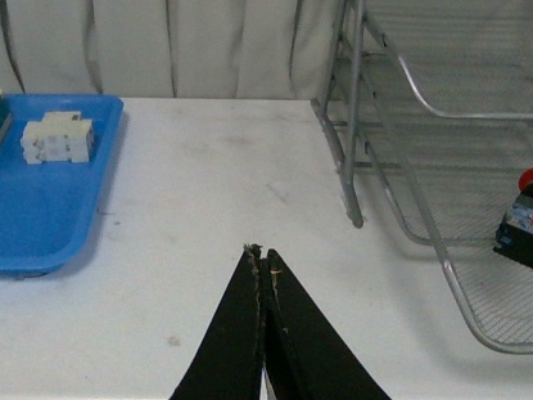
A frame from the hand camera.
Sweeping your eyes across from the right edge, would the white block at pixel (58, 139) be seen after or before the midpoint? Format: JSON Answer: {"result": "after"}
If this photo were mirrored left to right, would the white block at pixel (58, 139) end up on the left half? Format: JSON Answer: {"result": "no"}
